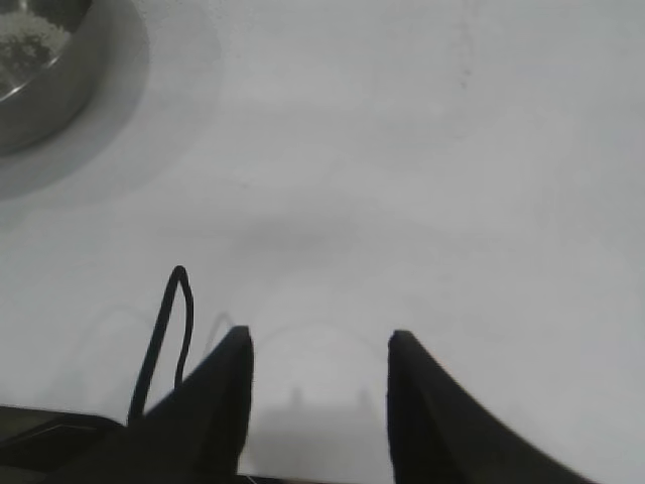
From the lens, the spot at x=401, y=359 is about 107 mm away.
The camera is separated from the spot at x=313, y=107 by 319 mm.
Relative to the camera, the spot at x=15, y=245 sits at a depth of 282 mm.
Judging by eye, the spot at x=355, y=41 is 338 mm from the camera.
The scene depth at the spot at x=92, y=336 is 265 mm.
From the lens, the spot at x=510, y=95 is about 324 mm away.
A string stretched from the spot at x=313, y=107 to the spot at x=355, y=41 would measure 57 mm.
Judging by eye, the spot at x=325, y=88 is 324 mm from the camera.
